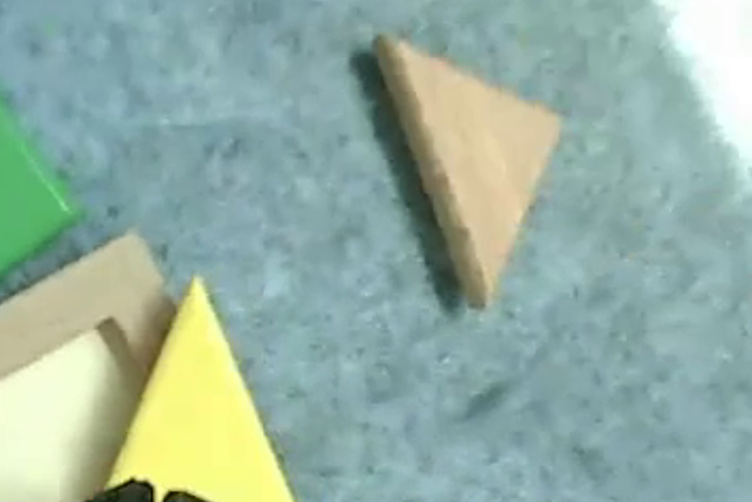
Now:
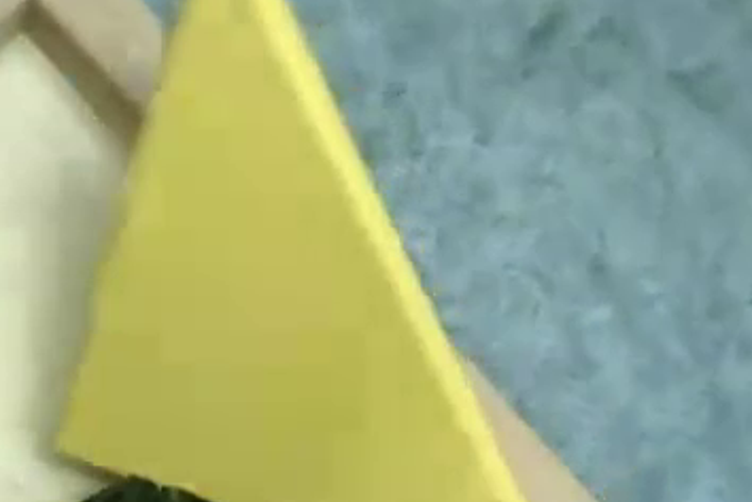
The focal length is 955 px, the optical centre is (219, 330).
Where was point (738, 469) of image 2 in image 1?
out of view
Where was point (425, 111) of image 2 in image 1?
[384, 439]
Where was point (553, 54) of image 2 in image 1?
[487, 415]
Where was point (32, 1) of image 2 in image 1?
[108, 312]
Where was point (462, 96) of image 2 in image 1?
[413, 433]
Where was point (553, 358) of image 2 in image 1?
out of view
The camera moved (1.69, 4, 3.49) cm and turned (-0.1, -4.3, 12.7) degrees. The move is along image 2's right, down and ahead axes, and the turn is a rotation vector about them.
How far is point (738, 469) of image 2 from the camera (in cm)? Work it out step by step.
Same point in image 1: out of view, so can't triangulate
Depth ≈ 13.6 cm
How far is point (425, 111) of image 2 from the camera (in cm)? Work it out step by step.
Same point in image 1: (384, 439)
Lens distortion: small
With the camera's turn undone = (384, 439) rotated by (0.1, 4.3, -12.7) degrees = (479, 392)
Disparity in y = 392 - 111 = 281 px
Pixels from centre = 392 - 330 = 62 px
Depth = (focal length * move down - pixels from centre * move ahead) / disparity = (955 * 4 - 62 * 3.49) / 281 = (3820 - 216.38) / 281 = 3603.62 / 281 = 12.8 cm
